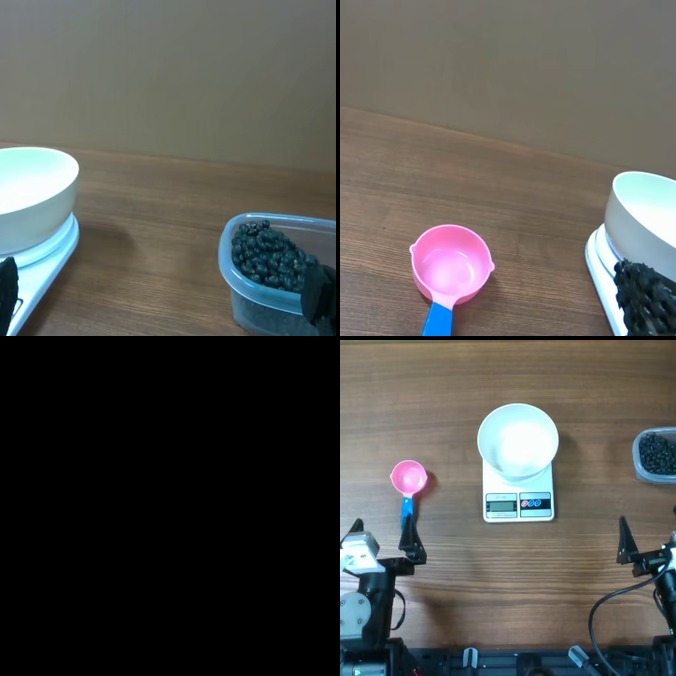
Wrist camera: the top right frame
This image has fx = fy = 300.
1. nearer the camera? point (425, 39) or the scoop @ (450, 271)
the scoop @ (450, 271)
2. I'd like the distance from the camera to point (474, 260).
about 30.2cm
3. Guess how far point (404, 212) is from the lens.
about 35.9cm
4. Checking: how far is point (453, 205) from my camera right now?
about 39.9cm
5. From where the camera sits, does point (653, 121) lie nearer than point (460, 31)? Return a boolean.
false
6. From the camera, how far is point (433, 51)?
about 54.5cm
